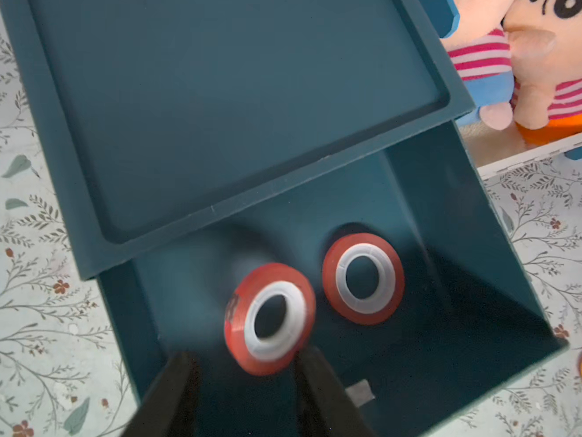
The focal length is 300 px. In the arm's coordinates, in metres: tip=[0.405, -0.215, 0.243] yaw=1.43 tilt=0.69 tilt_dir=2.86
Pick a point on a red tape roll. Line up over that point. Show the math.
Red tape roll: at (263, 356)
Spot straight below the gripper: (241, 327)
Offset right in the picture ≈ 0.012 m
Offset up in the picture ≈ -0.015 m
Picture right, in the arm's axes = (cos(yaw), sin(yaw)) = (cos(1.43), sin(1.43)) = (0.140, 0.990)
Picture up, in the arm's axes = (-sin(yaw), cos(yaw)) = (-0.990, 0.140)
Move = offset right * picture right + offset up * picture up = 0.012 * (0.140, 0.990) + (-0.015) * (-0.990, 0.140) = (0.017, 0.010) m
Target = tip + move = (0.405, -0.215) + (0.017, 0.010) = (0.422, -0.205) m
Length of the move = sqrt(0.017^2 + 0.010^2) = 0.01972 m
Lined up before the move (within 0.02 m)? 0.01972 < 0.02, so yes
